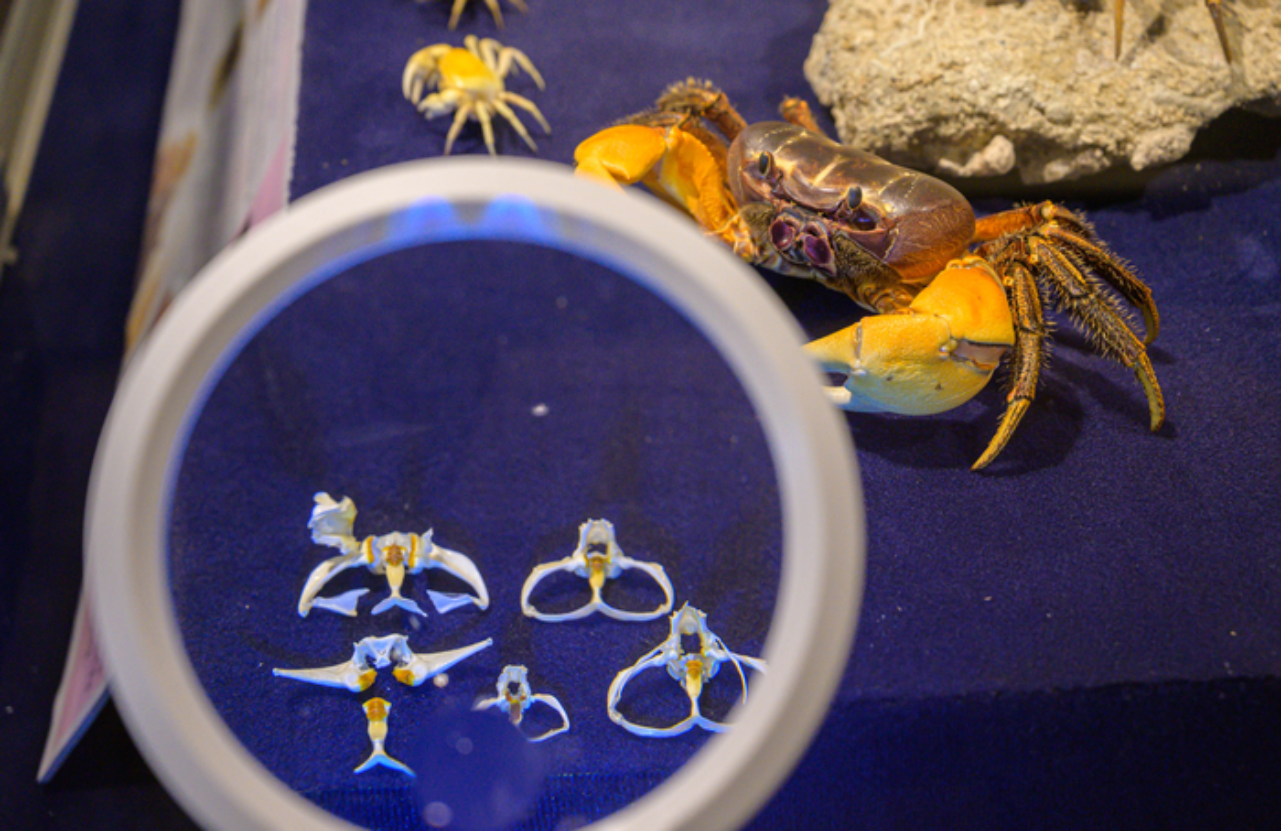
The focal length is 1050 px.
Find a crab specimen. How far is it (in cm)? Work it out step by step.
Pixel: (882, 257)
Edges: (602, 130), (1157, 383)
Apparent size = √((1157 − 602)² + (383 − 130)²) = 610 px
True size ≈ 22.0 cm
Depth = focal length × true size ÷ apparent size = 1050 × 22.0 ÷ 610 = 37.9 cm
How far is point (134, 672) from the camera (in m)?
0.226
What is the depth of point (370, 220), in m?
0.234
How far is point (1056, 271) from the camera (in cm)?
36.5
